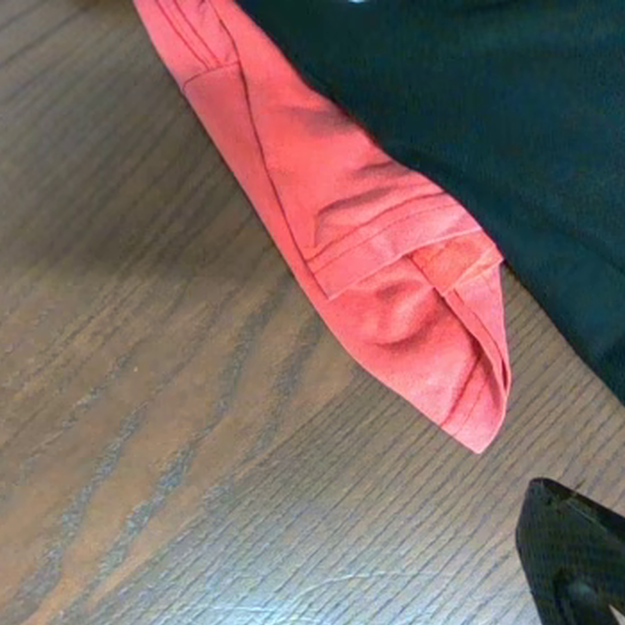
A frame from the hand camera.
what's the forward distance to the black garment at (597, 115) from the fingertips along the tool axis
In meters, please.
0.17 m
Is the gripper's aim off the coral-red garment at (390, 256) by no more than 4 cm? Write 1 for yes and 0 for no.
0
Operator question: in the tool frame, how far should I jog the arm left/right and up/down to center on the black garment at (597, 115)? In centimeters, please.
14 cm to the right / 5 cm up
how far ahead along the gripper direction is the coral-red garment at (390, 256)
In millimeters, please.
132 mm
